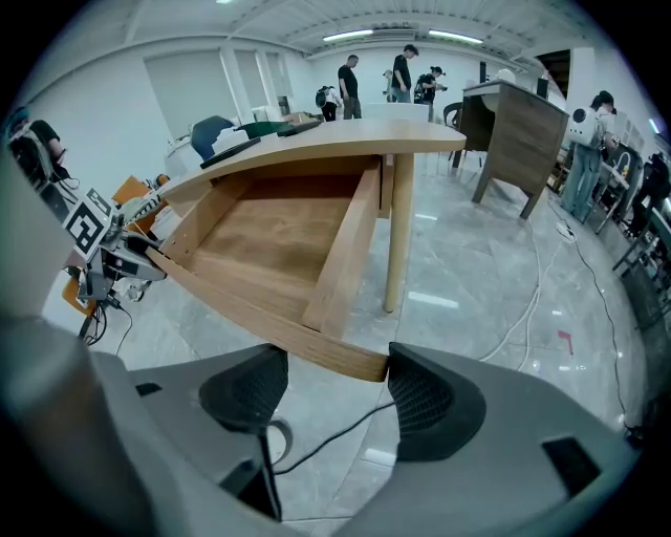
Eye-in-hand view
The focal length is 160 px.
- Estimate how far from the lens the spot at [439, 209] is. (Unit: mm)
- 763 mm
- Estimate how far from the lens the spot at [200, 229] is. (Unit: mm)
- 266 mm
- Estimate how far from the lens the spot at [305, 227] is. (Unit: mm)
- 190 mm
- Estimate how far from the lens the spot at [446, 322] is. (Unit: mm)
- 410 mm
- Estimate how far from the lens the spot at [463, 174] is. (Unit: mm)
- 1070 mm
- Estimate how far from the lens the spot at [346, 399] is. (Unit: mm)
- 337 mm
